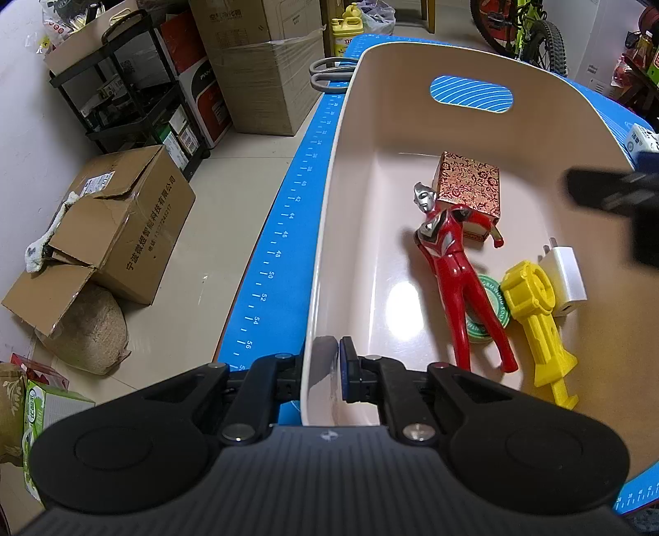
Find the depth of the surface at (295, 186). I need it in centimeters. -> 29 cm
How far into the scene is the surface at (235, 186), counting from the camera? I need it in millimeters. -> 925 mm
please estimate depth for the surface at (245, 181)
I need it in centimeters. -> 93 cm
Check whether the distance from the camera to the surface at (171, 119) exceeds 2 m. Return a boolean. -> False
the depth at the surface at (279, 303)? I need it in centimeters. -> 23 cm
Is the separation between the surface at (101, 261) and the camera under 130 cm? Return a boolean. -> True
